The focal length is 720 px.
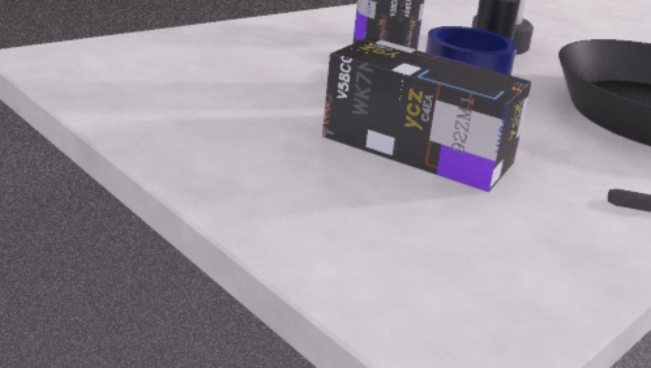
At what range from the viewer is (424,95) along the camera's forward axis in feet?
1.779

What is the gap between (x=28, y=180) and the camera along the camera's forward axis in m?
1.966

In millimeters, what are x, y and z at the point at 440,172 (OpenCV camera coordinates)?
(90, -9, 561)

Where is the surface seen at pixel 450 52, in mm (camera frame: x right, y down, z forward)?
(125, -130, 706)

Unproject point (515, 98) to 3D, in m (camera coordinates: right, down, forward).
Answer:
(0.143, -0.064, 0.528)

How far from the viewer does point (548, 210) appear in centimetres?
52.8

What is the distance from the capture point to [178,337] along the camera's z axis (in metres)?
1.483

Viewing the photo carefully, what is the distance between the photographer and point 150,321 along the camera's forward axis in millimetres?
1519

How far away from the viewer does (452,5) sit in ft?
3.452

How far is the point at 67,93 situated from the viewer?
0.641 meters

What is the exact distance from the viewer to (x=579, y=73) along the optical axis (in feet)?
2.543

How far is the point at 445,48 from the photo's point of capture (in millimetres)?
708
